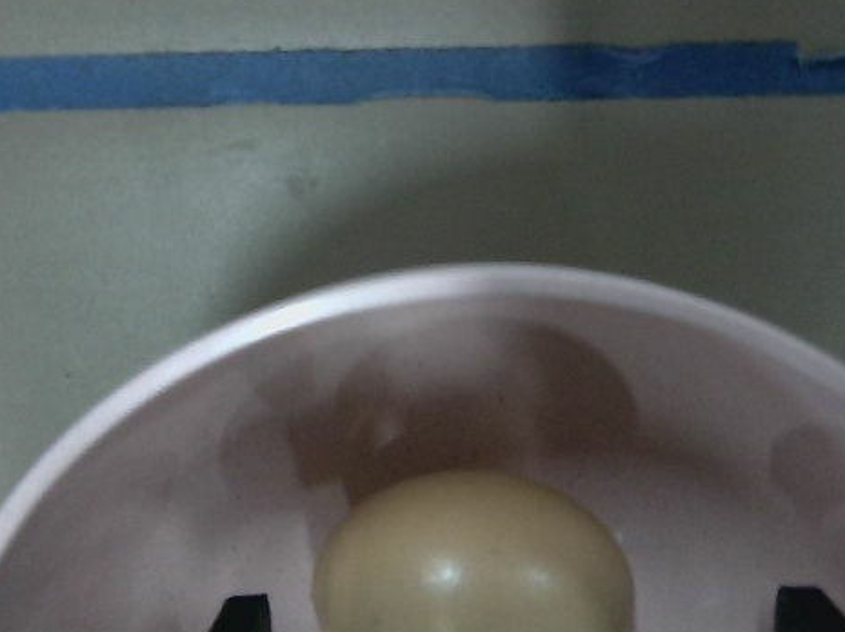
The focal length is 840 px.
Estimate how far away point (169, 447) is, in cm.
14.0
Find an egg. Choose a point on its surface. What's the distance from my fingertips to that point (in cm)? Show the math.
Where the fingertips would meet: at (517, 615), depth ≈ 16.0 cm
Egg: at (473, 592), depth ≈ 14.1 cm
Ahead = object depth - fingertip depth = 14.1 - 16.0 = -1.9 cm
Right of the fingertips ≈ -0.9 cm
Down from the fingertips ≈ -1.1 cm
Distance = √(ahead² + right² + down²) = √((-1.9)² + (-0.9)² + (-1.1)²) = 2.4 cm
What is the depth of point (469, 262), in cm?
16.6
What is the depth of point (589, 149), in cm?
16.1
